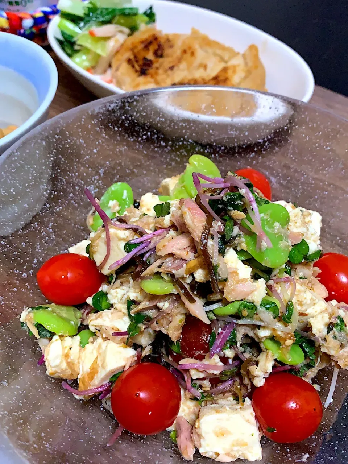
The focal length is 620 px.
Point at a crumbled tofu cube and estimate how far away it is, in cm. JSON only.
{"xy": [244, 277], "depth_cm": 24.0}
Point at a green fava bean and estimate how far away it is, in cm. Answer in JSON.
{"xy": [273, 233], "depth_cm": 24.3}
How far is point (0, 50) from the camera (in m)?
0.34
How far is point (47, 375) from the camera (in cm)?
25.4
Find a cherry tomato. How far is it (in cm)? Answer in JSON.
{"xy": [145, 398], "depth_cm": 23.5}
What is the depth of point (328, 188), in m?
0.32
